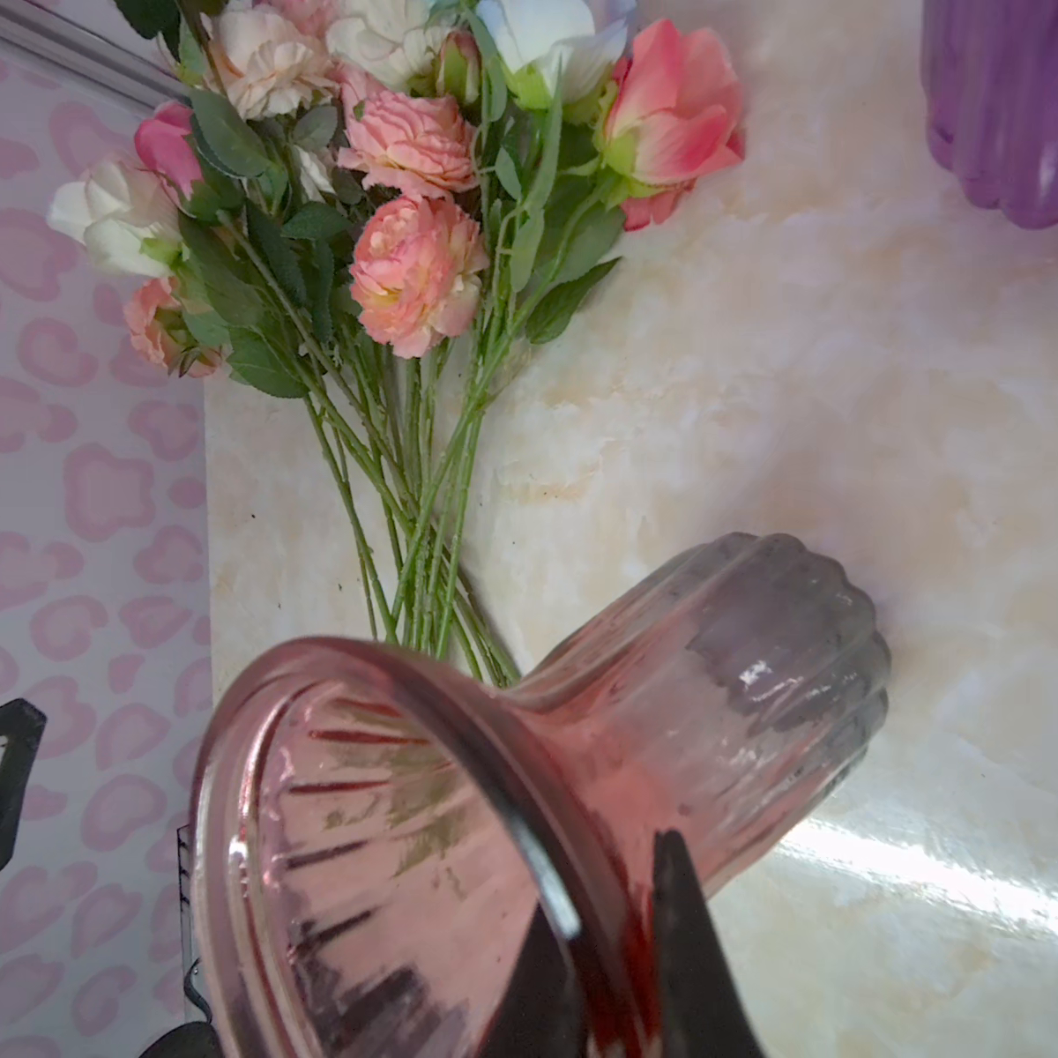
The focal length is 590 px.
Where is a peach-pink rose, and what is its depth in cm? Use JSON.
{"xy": [421, 258], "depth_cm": 29.1}
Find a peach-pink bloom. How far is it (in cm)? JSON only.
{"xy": [157, 346], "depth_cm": 51.1}
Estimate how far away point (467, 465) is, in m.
0.348
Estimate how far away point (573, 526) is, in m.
0.333
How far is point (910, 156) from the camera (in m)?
0.233
